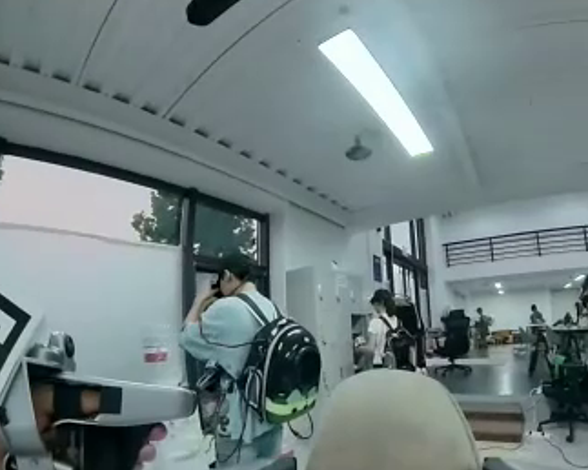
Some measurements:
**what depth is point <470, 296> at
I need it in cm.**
about 494cm

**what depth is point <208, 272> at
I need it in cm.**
about 281cm

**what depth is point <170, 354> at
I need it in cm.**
about 177cm

